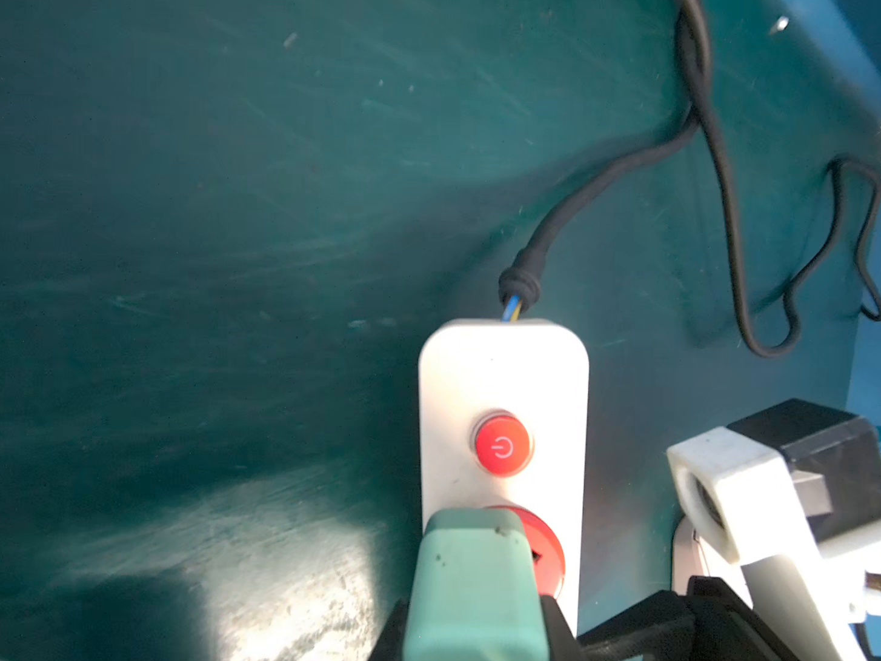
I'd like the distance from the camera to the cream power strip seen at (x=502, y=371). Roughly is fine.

Somewhere near 11 centimetres.

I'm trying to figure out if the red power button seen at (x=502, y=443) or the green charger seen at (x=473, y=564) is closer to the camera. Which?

Pretty sure it's the green charger.

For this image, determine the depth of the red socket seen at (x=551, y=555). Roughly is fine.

11 centimetres.

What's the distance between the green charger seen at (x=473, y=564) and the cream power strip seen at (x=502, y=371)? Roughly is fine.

Estimated: 4 centimetres.

